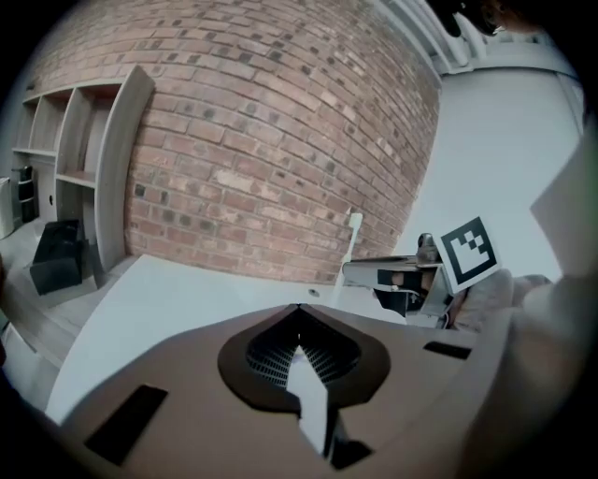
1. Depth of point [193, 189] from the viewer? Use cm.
Depth: 37.2 centimeters.
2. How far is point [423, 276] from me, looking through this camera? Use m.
It's about 0.124 meters away.
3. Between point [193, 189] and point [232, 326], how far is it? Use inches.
It's about 18.4 inches.
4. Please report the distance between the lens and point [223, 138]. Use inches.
Maybe 13.6 inches.
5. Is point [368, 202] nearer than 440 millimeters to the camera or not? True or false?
false
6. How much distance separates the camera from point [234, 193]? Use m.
Roughly 0.422 meters from the viewpoint.
